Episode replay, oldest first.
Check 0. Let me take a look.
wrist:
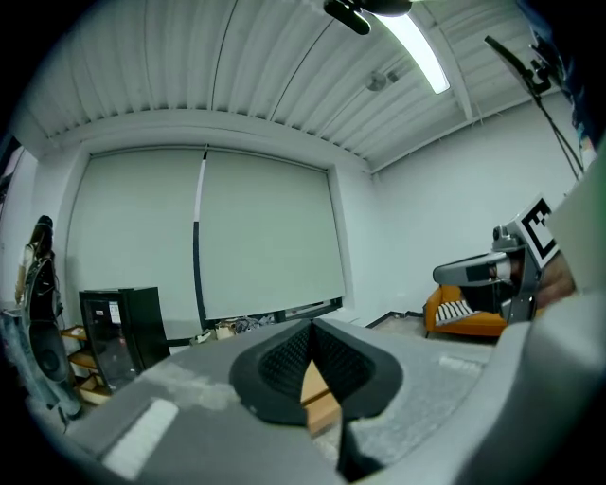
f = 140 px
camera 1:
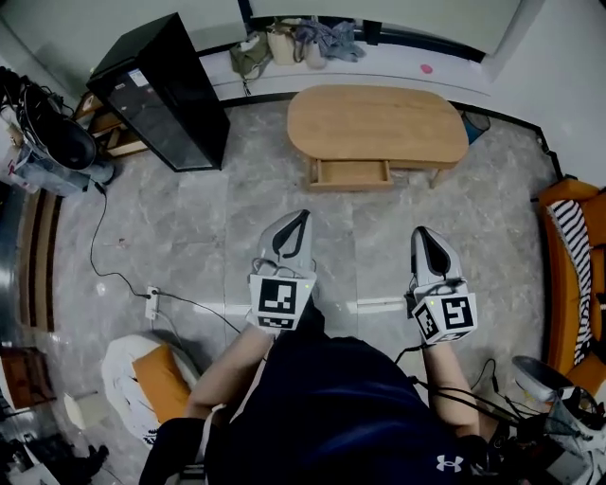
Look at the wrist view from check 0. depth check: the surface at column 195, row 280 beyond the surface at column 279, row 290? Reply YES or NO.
NO

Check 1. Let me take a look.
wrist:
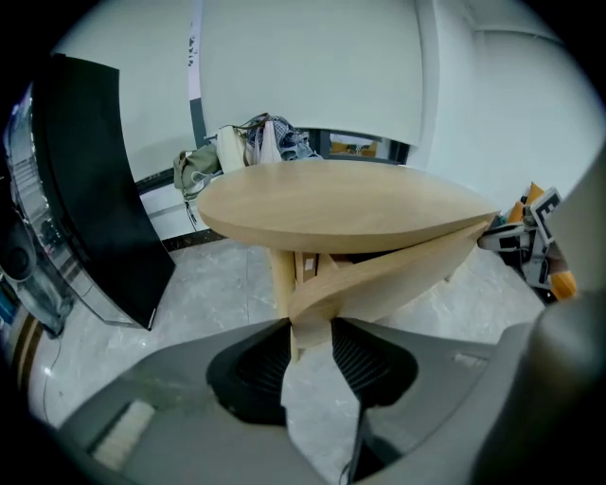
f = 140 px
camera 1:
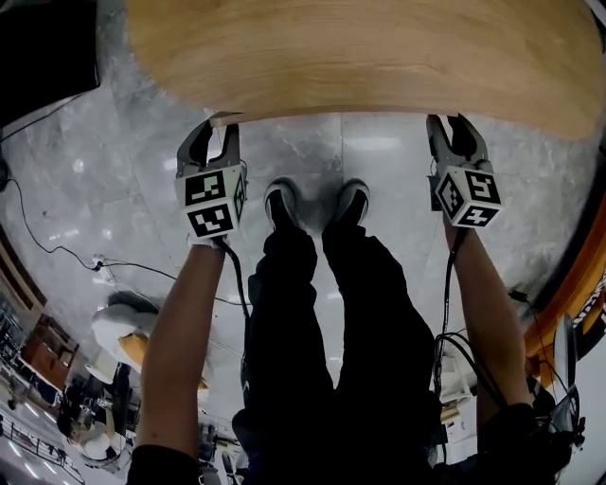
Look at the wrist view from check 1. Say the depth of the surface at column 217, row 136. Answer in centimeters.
Looks like 56 cm.

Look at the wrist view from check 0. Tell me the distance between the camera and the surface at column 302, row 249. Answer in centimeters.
170 cm from the camera.

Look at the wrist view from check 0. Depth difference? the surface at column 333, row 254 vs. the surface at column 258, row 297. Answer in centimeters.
Something like 49 cm.

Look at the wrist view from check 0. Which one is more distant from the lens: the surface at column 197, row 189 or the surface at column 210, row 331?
That's the surface at column 197, row 189.

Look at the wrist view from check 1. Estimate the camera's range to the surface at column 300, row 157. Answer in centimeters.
It's roughly 73 cm from the lens.

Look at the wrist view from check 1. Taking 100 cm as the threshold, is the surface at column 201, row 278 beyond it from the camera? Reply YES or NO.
NO

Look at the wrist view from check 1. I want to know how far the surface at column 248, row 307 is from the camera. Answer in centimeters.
51 cm, roughly.

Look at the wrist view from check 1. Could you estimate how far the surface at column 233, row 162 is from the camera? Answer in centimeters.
Roughly 62 cm.

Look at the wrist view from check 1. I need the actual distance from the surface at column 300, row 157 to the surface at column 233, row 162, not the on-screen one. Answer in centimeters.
It comes to 36 cm.

